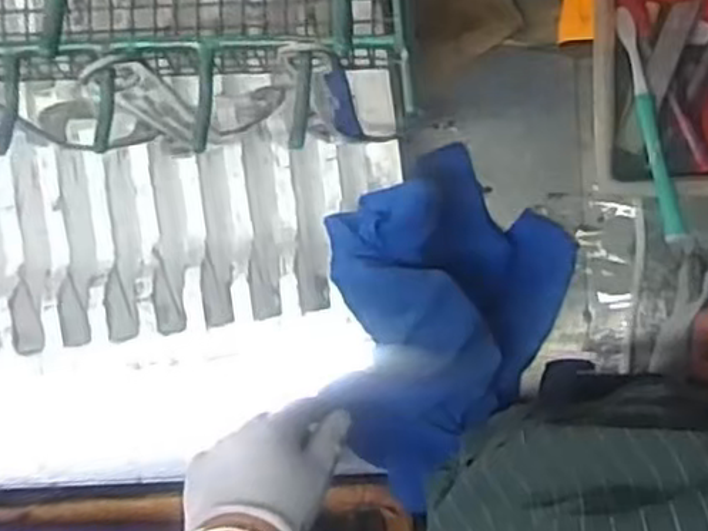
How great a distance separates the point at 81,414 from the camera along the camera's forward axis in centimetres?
71.4

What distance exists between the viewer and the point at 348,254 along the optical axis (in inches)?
24.40

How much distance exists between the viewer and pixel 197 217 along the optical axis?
2.281ft

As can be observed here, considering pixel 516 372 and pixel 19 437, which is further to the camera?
pixel 19 437

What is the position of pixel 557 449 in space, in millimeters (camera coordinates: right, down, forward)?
(96, 86, 430)

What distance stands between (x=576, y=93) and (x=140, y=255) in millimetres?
343

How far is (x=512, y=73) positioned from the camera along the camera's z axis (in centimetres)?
71.1

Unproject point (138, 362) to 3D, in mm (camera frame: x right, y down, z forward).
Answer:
(-149, 68, 669)

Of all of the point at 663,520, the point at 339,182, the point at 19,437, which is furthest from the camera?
the point at 19,437

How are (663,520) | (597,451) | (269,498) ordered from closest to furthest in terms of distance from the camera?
(663,520)
(597,451)
(269,498)

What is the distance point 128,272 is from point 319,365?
0.156 m

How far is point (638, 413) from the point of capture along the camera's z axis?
44.2cm

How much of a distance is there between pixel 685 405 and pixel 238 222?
0.358 m

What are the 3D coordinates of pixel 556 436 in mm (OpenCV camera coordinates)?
(96, 81, 434)

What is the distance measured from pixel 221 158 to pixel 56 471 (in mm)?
285

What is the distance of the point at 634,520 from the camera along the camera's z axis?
1.135ft

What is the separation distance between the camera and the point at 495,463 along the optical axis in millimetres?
449

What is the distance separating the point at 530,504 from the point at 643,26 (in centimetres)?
40.6

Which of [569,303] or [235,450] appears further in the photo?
[569,303]

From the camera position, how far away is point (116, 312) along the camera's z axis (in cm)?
67.5

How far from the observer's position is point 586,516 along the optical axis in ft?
1.199

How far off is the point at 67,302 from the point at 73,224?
0.061 meters
